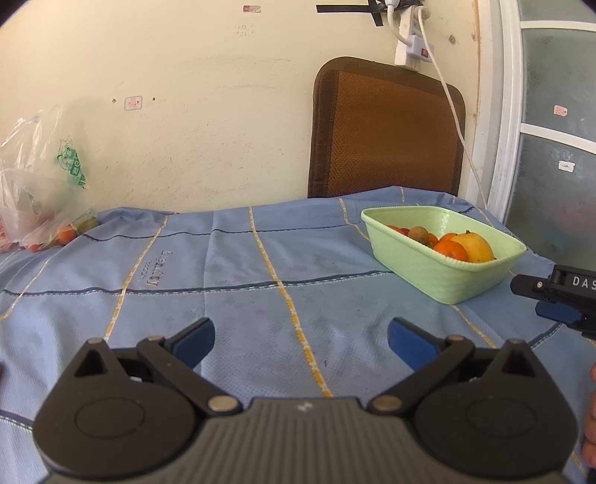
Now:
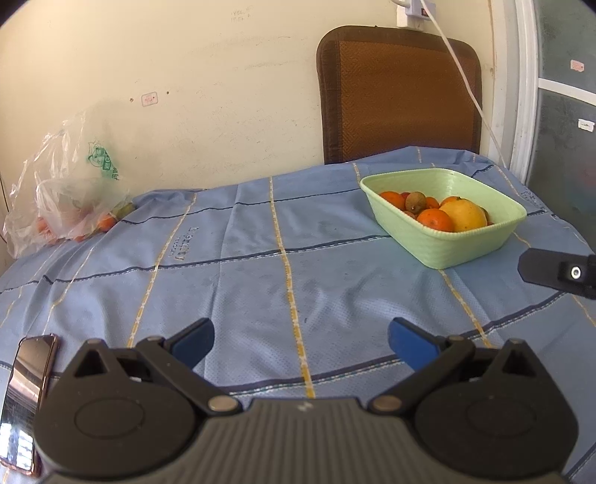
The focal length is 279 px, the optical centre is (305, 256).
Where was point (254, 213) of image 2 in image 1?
[237, 242]
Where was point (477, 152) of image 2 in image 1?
[455, 194]
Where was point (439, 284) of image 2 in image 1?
[456, 318]
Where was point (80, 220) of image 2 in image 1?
[37, 226]
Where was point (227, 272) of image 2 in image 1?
[214, 304]
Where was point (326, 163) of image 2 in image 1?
[309, 197]
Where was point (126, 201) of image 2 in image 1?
[89, 214]
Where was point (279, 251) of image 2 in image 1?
[276, 284]
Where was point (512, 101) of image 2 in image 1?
[492, 145]
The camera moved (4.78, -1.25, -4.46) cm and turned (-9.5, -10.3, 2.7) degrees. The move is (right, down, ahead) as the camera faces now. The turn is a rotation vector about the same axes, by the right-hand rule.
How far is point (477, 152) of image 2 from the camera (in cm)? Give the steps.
In image 1: (455, 194)
Lens distortion: too large to triangulate
Depth: about 53.7 cm
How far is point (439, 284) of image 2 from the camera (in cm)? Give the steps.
In image 1: (456, 318)
Lens distortion: too large to triangulate
Depth: about 24.3 cm
